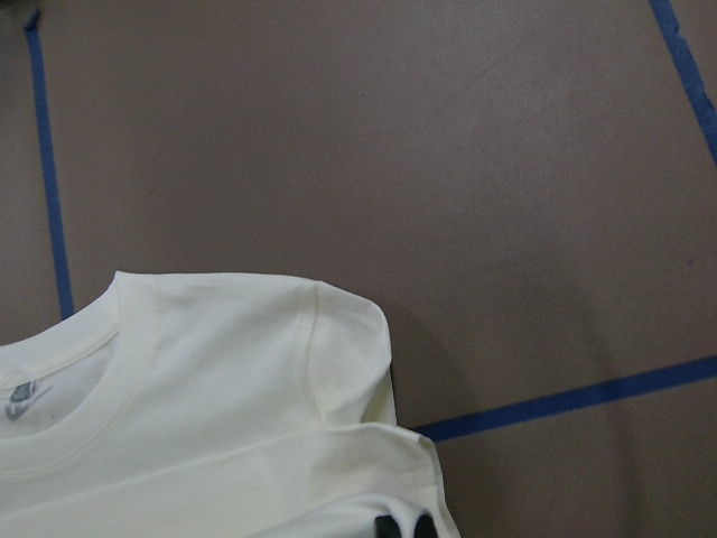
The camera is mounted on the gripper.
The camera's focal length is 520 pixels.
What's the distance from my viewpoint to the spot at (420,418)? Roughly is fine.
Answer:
0.28 m.
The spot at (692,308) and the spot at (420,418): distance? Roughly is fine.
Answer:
0.15 m.
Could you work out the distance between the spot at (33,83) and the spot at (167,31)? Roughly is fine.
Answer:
0.11 m.
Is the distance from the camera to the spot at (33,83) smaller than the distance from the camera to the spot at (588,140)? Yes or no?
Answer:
No.
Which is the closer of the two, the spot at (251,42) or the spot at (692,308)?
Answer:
The spot at (692,308).
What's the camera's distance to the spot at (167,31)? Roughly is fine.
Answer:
0.36 m.
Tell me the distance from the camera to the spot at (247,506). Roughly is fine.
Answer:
0.29 m.
